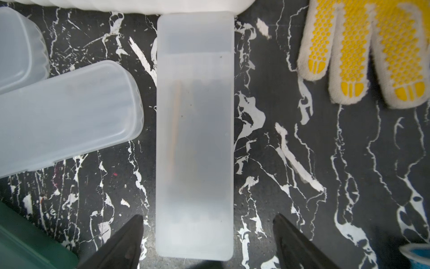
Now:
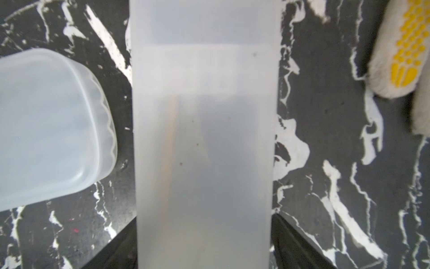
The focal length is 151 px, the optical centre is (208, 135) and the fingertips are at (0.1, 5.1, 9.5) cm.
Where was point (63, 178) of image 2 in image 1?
[112, 133]
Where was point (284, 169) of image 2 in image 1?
[250, 129]
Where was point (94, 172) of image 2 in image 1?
[131, 130]
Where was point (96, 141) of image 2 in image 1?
[134, 111]
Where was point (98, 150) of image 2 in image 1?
[135, 116]
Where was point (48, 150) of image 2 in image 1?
[105, 118]
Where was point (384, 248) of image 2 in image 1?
[323, 184]
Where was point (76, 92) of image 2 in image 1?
[125, 83]
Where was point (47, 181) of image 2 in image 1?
[102, 137]
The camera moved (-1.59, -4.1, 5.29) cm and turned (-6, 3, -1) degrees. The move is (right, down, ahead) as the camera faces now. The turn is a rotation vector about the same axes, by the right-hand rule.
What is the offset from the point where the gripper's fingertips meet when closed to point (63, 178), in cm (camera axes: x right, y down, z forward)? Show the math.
Same point in image 1: (112, 133)
Lens distortion: small
Without the rotation = (112, 133) rotated by (6, -3, 1) degrees = (100, 115)
Disparity in y = 115 − 178 = -63 px
Pixels from centre = 115 − 135 = -20 px
Depth = (focal length × move down − pixels from centre × move ahead) ÷ disparity = (151 × (-4.1) − (-20) × 5.29) ÷ (-63) = (-619.1 − (-105.8)) ÷ (-63) = -513.3 ÷ (-63) = 8.1 cm
Right of the camera = (x − centre x) × depth ÷ focal length = (63 − 208) × 8.1 ÷ 151 = -7.8 cm
Down from the camera = (y − centre y) × depth ÷ focal length = (178 − 135) × 8.1 ÷ 151 = 2.3 cm
From the fingertips = (right, down, depth) − fingertips = (-7.8, 2.3, 8.1) − (0.1, 5.1, 9.5) = (-7.9, -2.8, -1.4) cm
Between the fingers? no
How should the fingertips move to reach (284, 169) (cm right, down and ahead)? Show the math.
Same point in image 1: (250, 129)
Lens distortion: small
Without the rotation = (250, 129) rotated by (6, -3, 1) degrees = (242, 114)
Disparity in y = 114 − 169 = -55 px
Pixels from centre = 114 − 135 = -21 px
Depth = (focal length × move down − pixels from centre × move ahead) ÷ disparity = (151 × (-4.1) − (-21) × 5.29) ÷ (-55) = (-619.1 − (-111.09)) ÷ (-55) = -508.01 ÷ (-55) = 9.2 cm
Right of the camera ≈ 4.7 cm
Down from the camera ≈ 1.9 cm
From the fingertips = (right, down, depth) − fingertips = (4.7, 1.9, 9.2) − (0.1, 5.1, 9.5) = (4.6, -3.2, -0.3) cm
Between the fingers? no
